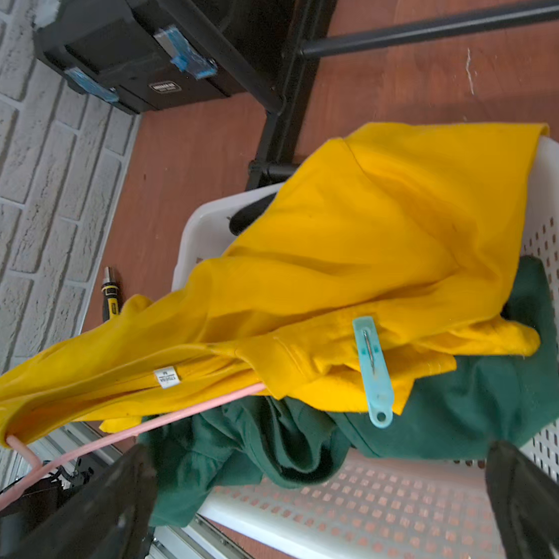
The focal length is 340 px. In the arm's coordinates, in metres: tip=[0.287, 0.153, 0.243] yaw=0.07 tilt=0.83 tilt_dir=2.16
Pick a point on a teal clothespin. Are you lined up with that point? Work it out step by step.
Teal clothespin: at (377, 385)
Where the gripper would land if it went straight down: (432, 402)
Offset right in the picture ≈ -0.019 m
Offset up in the picture ≈ 0.013 m
Picture right, in the arm's axes = (cos(yaw), sin(yaw)) = (cos(0.07), sin(0.07)) = (0.998, 0.070)
Picture up, in the arm's axes = (-sin(yaw), cos(yaw)) = (-0.070, 0.998)
Move = offset right × picture right + offset up × picture up = -0.019 × (0.998, 0.070) + 0.013 × (-0.070, 0.998) = (-0.020, 0.012) m
Goal = tip + move = (0.287, 0.153) + (-0.020, 0.012) = (0.267, 0.165) m
Length of the move = √((-0.020)² + 0.012²) = 0.023 m
Lined up (within 0.02 m)? 0.023 ≥ 0.02, so no
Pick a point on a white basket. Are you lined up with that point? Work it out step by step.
White basket: at (397, 517)
Where the gripper would land if it went straight down: (432, 402)
Offset right in the picture ≈ -0.038 m
Offset up in the picture ≈ -0.083 m
Picture right, in the arm's axes = (cos(yaw), sin(yaw)) = (cos(0.07), sin(0.07)) = (0.998, 0.070)
Picture up, in the arm's axes = (-sin(yaw), cos(yaw)) = (-0.070, 0.998)
Move = offset right × picture right + offset up × picture up = -0.038 × (0.998, 0.070) + (-0.083) × (-0.070, 0.998) = (-0.032, -0.085) m
Goal = tip + move = (0.287, 0.153) + (-0.032, -0.085) = (0.255, 0.068) m
Length of the move = √((-0.032)² + (-0.085)²) = 0.091 m
Lined up (within 0.02 m)? 0.091 ≥ 0.02, so no
